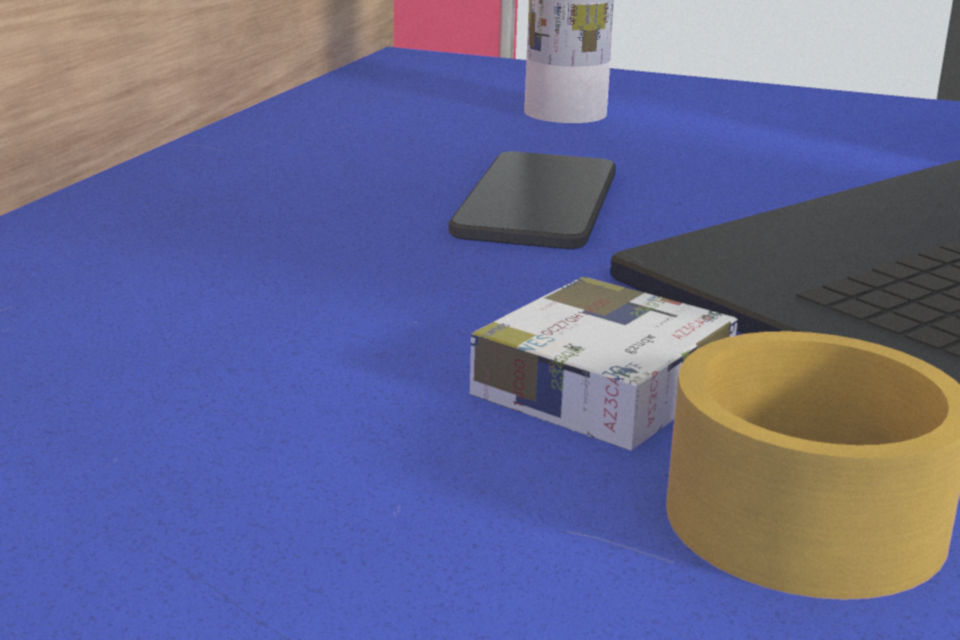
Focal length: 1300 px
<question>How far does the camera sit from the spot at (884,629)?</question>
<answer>14.8 in</answer>
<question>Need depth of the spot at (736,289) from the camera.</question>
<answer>23.2 in</answer>
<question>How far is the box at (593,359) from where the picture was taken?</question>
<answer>18.8 in</answer>
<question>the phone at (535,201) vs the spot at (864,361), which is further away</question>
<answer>The phone at (535,201)</answer>
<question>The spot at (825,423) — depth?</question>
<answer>18.0 in</answer>
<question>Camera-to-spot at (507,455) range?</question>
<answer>18.3 in</answer>
